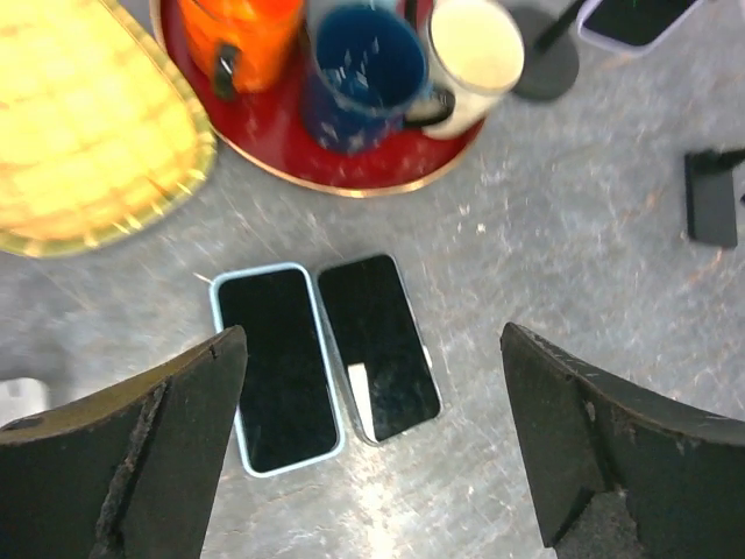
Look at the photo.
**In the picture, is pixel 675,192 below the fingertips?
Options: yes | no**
no

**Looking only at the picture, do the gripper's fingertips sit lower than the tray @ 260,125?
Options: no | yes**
yes

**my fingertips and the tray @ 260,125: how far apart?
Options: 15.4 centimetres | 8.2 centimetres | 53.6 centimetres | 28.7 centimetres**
28.7 centimetres

